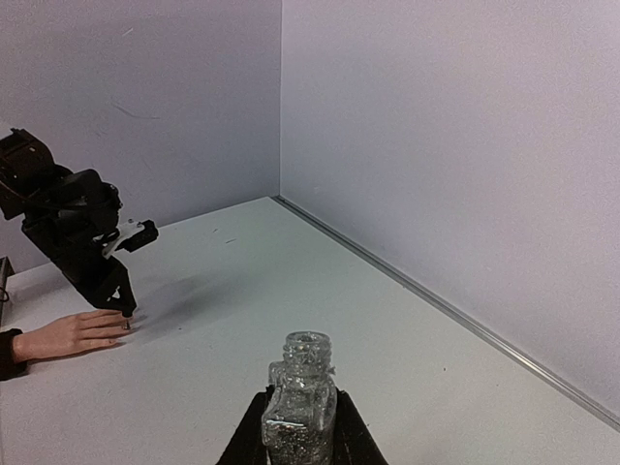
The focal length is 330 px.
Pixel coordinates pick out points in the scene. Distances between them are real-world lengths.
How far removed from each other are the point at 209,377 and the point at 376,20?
64.0cm

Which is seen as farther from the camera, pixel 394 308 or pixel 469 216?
pixel 394 308

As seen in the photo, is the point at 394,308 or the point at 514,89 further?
the point at 394,308

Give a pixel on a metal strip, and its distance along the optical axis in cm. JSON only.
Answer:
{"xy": [465, 325], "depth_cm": 50.1}

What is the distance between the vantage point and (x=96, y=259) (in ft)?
1.165

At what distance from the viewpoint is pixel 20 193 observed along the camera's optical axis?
261 mm

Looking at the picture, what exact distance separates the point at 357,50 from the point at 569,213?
18.29 inches

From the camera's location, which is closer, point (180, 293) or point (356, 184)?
point (180, 293)

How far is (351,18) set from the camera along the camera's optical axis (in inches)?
21.76

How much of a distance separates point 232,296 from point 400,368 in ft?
0.967

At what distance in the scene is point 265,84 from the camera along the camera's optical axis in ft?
2.550

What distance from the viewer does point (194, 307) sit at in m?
0.523

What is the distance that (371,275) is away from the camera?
2.024 ft

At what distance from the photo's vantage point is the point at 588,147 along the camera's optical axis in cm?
30.6

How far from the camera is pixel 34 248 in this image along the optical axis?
1.916 feet

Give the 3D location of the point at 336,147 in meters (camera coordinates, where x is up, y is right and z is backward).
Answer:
(0.184, 0.072, -0.702)

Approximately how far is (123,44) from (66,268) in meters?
0.483

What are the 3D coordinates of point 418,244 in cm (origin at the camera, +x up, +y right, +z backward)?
(-2.1, 21.5, -59.4)
